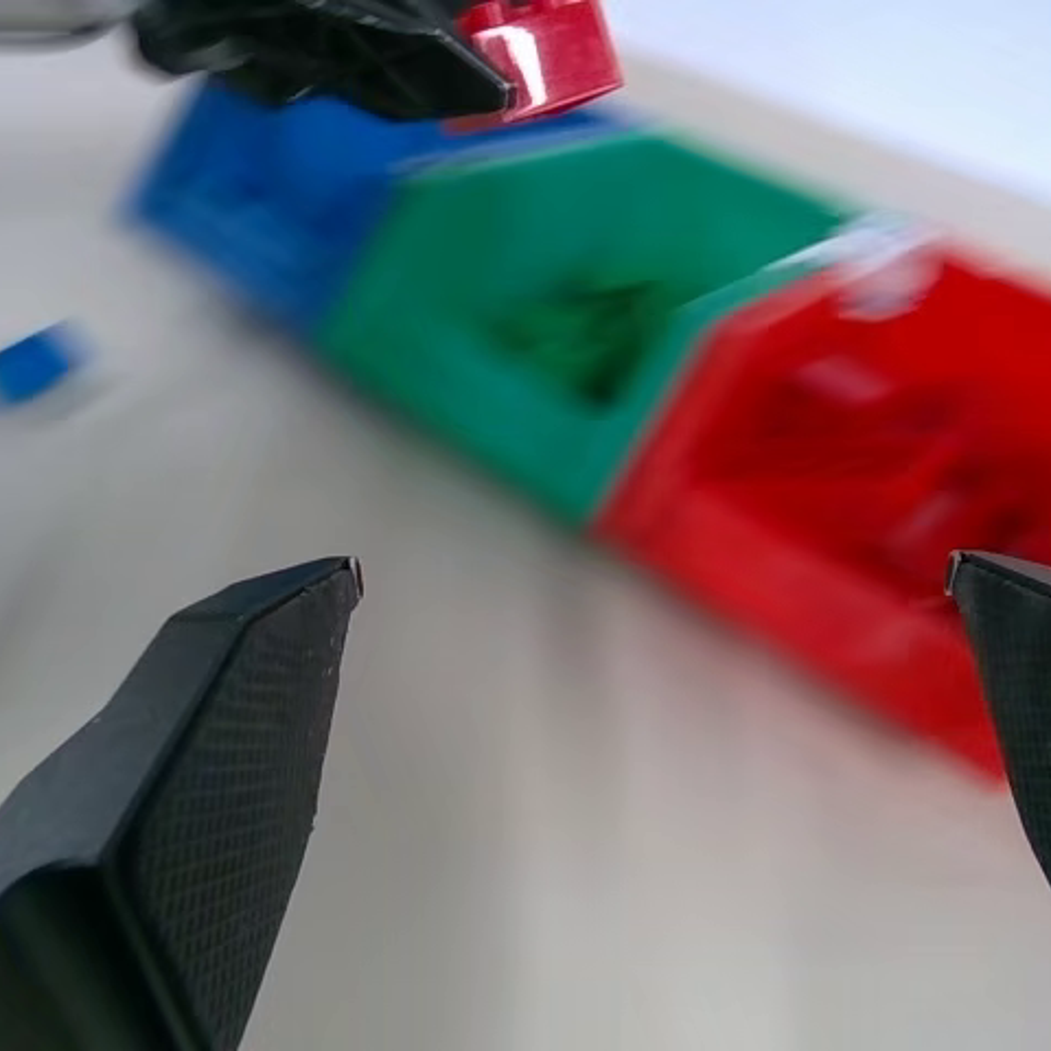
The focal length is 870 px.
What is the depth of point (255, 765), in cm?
7.2
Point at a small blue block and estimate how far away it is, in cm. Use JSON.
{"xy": [18, 373], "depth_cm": 28.4}
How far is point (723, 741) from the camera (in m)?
0.23
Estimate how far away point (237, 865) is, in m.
0.07
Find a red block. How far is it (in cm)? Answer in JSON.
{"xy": [830, 449], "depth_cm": 25.6}
